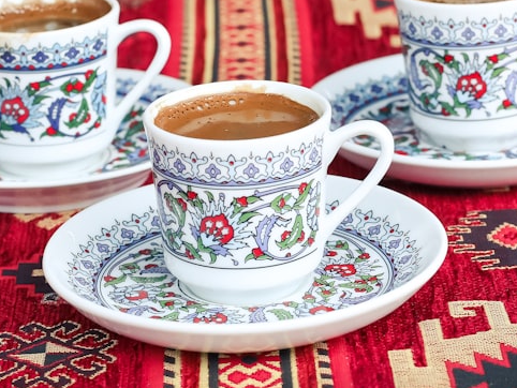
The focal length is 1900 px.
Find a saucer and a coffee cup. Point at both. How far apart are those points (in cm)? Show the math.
Saucer: at (181, 321), depth ~ 56.4 cm
Coffee cup: at (249, 185), depth ~ 55.7 cm
Difference in the image plane ~ 4.5 cm
Depth difference = 56.4 - 55.7 = 0.7 cm
Distance = sqrt(difference in the image plane**2 + depth difference**2) = sqrt(4.5**2 + 0.7**2) = 4.6 cm
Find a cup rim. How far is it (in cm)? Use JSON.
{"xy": [233, 87], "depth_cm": 59.1}
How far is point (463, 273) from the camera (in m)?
0.613
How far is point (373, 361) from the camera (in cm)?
56.3
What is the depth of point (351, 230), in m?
0.609
